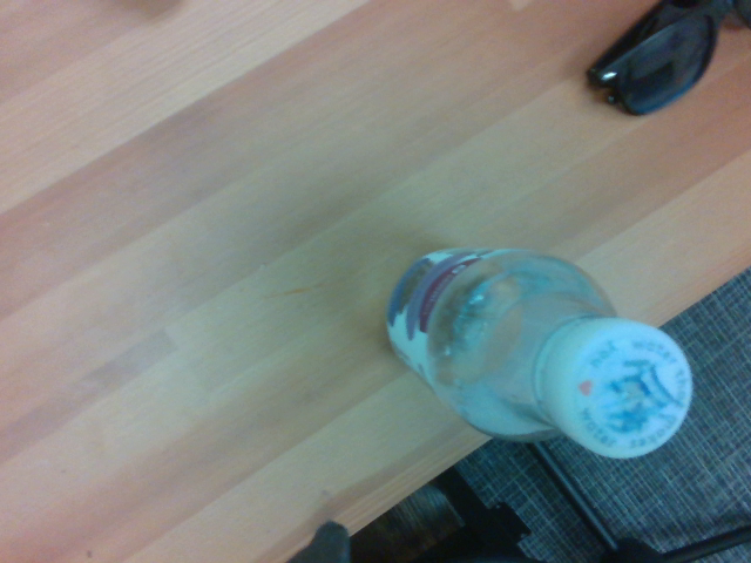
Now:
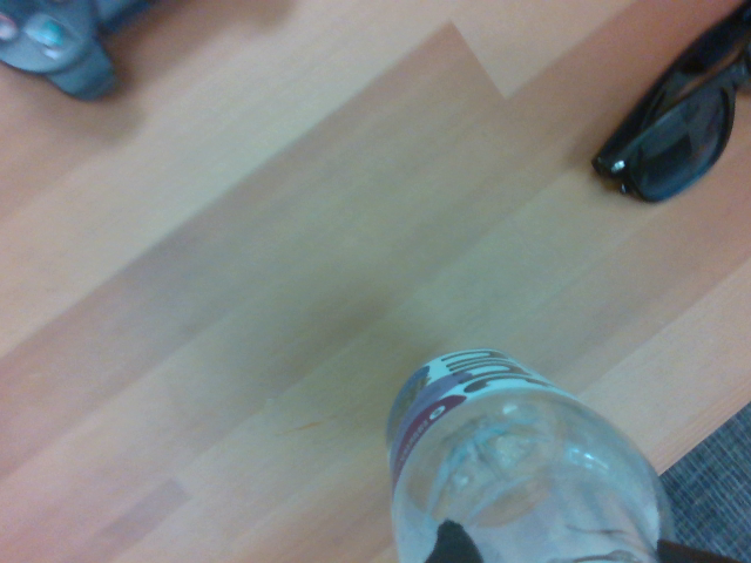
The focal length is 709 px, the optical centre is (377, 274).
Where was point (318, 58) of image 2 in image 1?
out of view
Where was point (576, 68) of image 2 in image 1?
out of view
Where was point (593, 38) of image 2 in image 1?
out of view
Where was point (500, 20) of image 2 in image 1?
out of view
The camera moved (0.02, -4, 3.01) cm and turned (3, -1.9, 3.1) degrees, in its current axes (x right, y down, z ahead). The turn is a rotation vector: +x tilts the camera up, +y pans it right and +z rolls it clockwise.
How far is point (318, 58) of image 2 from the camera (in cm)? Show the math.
Same point in image 1: out of view, so can't triangulate
Estimated depth ≈ 33.8 cm
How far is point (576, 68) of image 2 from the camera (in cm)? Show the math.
Same point in image 1: out of view, so can't triangulate
Estimated depth ≈ 36.0 cm
